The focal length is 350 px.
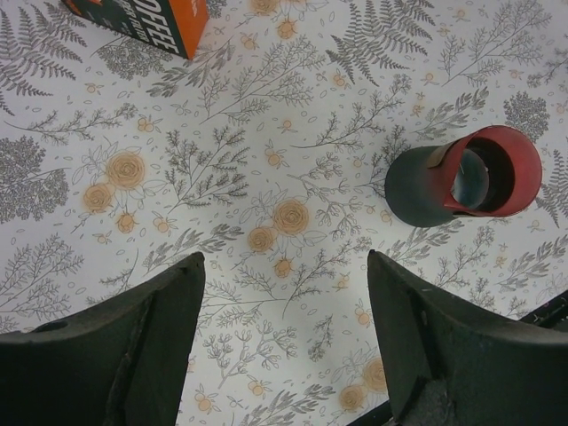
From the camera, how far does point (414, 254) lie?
39.4cm

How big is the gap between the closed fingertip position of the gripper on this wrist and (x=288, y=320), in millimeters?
248

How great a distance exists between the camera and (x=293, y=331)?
37.8cm

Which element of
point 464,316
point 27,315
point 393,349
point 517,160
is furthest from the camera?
point 27,315

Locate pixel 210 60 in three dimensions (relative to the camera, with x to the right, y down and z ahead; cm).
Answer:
(-8.6, -16.7, 37.7)

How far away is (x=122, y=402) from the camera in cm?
7.5

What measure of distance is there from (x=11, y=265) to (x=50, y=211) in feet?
0.216

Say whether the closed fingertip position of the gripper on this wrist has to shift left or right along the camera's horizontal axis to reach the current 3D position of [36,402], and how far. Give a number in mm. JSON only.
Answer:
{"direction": "left", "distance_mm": 38}

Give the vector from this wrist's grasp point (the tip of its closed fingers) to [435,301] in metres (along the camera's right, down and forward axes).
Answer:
(0.040, 0.003, -0.059)

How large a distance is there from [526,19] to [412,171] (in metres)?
0.269

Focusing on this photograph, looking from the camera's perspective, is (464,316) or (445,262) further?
(445,262)

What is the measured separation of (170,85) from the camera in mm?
372

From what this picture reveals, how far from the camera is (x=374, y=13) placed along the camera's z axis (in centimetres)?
39.8

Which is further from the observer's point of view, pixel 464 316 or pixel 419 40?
pixel 419 40

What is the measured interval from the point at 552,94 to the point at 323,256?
1.123ft

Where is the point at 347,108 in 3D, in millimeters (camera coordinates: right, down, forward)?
(65, -119, 391)

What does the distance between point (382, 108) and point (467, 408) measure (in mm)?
370

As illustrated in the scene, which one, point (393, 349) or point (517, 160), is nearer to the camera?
point (393, 349)

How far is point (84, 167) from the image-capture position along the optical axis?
1.184 feet

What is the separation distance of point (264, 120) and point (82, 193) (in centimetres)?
20.5

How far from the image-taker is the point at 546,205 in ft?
1.354

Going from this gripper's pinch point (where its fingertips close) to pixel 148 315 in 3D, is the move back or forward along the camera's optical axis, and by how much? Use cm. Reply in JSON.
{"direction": "back", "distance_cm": 6.0}

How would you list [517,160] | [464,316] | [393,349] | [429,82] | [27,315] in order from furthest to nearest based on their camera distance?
[429,82] → [27,315] → [517,160] → [393,349] → [464,316]

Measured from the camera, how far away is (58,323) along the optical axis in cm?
7.5

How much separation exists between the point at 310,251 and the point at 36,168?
0.299 m

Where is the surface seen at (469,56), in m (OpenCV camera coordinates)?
(0.213, -0.187, 0.408)

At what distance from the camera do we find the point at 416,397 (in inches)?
3.61
